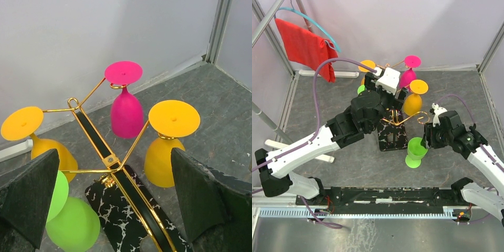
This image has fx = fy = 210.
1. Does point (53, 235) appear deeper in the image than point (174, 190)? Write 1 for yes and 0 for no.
0
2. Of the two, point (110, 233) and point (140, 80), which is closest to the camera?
point (110, 233)
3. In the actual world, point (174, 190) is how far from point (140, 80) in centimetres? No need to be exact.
roughly 41 cm
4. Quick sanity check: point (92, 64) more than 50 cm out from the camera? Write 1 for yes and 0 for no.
1
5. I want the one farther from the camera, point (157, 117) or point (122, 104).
point (122, 104)
